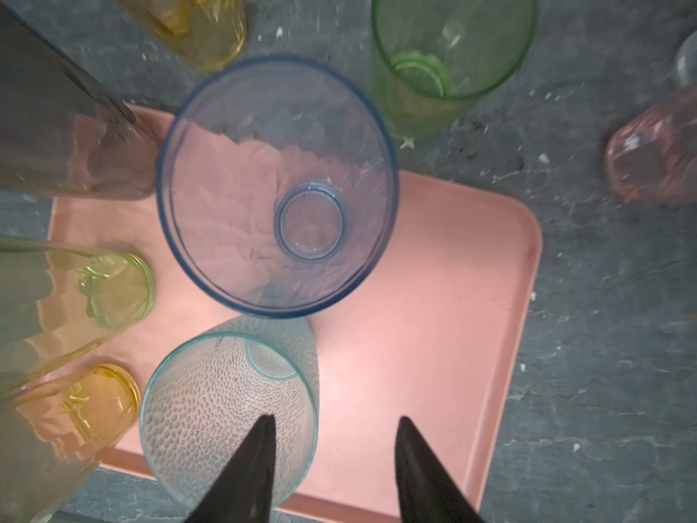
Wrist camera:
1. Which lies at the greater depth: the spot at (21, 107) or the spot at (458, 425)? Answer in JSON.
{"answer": "spot at (458, 425)"}
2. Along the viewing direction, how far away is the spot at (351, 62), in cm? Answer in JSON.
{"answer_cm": 23.7}
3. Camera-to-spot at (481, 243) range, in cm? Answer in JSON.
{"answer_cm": 24.4}
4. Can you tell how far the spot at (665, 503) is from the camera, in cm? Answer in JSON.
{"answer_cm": 26.3}
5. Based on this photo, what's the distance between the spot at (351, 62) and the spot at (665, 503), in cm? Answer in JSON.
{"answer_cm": 43.5}
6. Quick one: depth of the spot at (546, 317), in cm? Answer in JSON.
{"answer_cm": 25.2}
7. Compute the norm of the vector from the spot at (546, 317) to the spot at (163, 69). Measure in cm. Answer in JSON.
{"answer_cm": 36.9}
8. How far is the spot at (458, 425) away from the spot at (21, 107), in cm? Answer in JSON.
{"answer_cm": 32.3}
